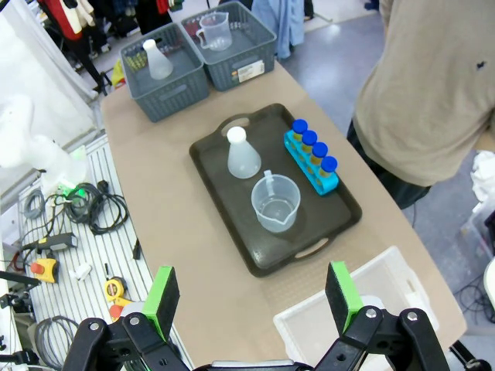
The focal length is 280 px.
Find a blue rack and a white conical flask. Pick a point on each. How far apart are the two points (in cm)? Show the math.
Blue rack: at (312, 165), depth ≈ 62.3 cm
White conical flask: at (242, 155), depth ≈ 62.3 cm
Difference across the image ≈ 15.8 cm
Depth difference = 62.3 − 62.3 = 0.0 cm
Distance = √(difference across the image² + depth difference²) = √(15.8² + 0.0²) = 15.8 cm
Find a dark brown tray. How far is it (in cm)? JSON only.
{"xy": [224, 182], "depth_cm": 69.8}
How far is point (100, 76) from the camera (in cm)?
200.4
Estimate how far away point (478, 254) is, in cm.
129.7
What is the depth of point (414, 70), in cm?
47.8
